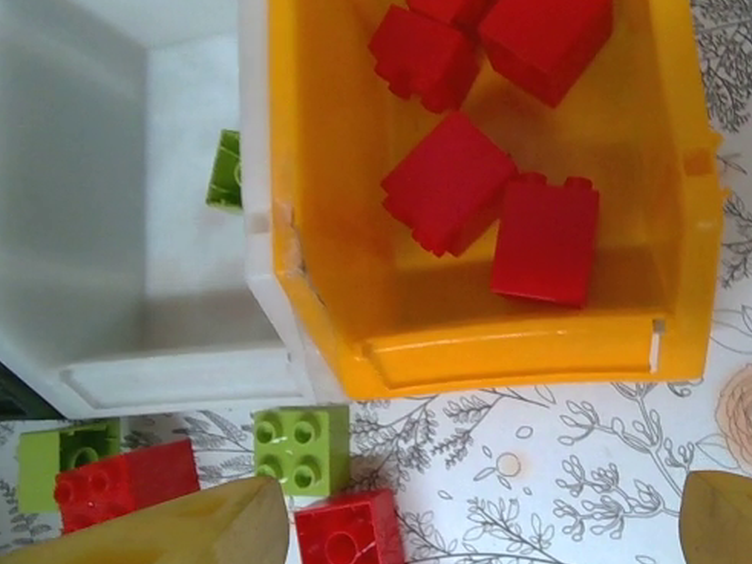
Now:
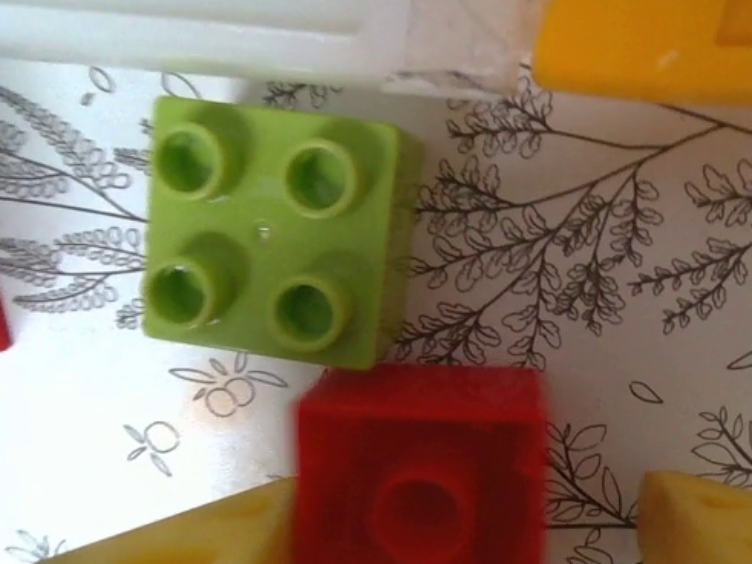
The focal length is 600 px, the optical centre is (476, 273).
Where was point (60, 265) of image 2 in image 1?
[222, 474]
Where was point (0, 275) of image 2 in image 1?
[200, 481]
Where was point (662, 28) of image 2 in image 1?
[371, 389]
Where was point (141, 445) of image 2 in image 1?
hidden
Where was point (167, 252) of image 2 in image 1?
[259, 463]
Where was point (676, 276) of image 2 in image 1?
[446, 445]
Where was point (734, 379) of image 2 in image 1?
[477, 484]
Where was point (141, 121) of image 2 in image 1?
[250, 414]
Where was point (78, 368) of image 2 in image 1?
hidden
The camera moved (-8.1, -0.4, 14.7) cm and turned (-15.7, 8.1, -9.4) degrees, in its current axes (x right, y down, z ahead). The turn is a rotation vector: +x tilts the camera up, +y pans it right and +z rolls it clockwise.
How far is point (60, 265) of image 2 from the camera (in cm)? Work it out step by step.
In image 1: (222, 474)
Lens distortion: small
Without the rotation = (222, 474) rotated by (15.7, -8.1, 9.4) degrees = (111, 260)
Parallax in x = 111 − 60 = 51 px
Pixels from centre = 111 − 476 = -365 px
Depth = (focal length × move right − pixels from centre × move ahead) ÷ parallax = (600 × (-8.1) − (-365) × 14.7) ÷ 51 = (-4860 − (-5365.5)) ÷ 51 = 505.5 ÷ 51 = 9.9 cm
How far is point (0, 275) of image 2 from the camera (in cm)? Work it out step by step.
In image 1: (200, 481)
Lens distortion: small
Without the rotation = (200, 481) rotated by (15.7, -8.1, 9.4) degrees = (87, 263)
Parallax in x = 87 − 0 = 87 px
Pixels from centre = 87 − 476 = -389 px
Depth = (focal length × move right − pixels from centre × move ahead) ÷ parallax = (600 × (-8.1) − (-389) × 14.7) ÷ 87 = (-4860 − (-5718.3)) ÷ 87 = 858.3 ÷ 87 = 9.9 cm
